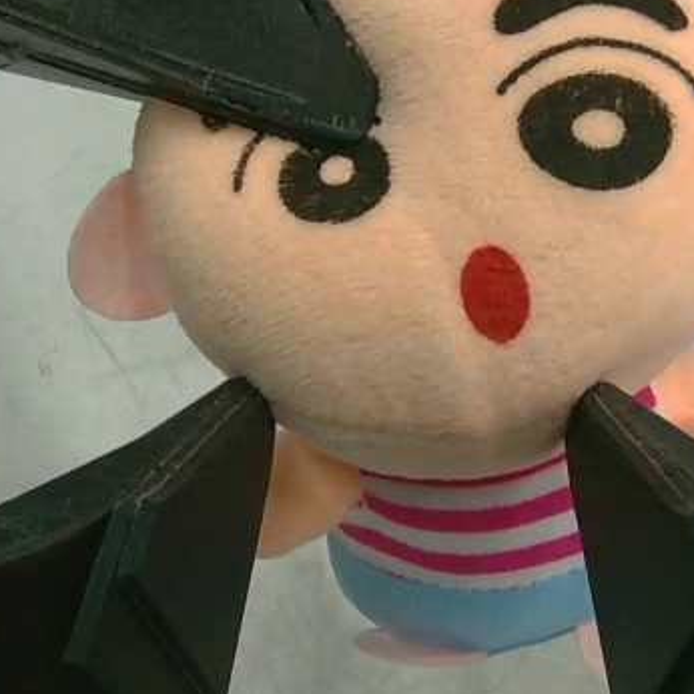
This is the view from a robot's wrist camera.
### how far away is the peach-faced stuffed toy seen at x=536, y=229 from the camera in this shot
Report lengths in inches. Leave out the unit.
4.6

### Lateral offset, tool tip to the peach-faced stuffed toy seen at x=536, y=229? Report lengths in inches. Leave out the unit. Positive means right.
0.8

